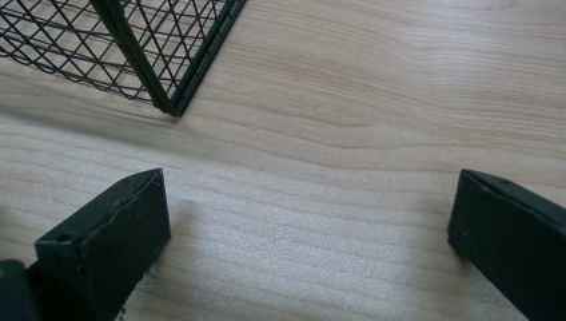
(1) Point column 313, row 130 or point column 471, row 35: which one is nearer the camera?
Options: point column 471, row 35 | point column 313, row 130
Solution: point column 313, row 130
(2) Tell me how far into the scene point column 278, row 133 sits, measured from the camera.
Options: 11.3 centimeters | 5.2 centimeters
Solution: 11.3 centimeters
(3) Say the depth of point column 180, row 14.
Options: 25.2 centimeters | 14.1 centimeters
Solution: 14.1 centimeters
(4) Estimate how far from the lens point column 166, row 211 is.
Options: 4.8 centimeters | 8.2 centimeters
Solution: 8.2 centimeters
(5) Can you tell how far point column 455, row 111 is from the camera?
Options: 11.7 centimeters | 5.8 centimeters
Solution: 11.7 centimeters
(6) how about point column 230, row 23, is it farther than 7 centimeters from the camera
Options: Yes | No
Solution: Yes
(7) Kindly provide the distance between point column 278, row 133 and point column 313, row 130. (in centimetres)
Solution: 1.4 centimeters
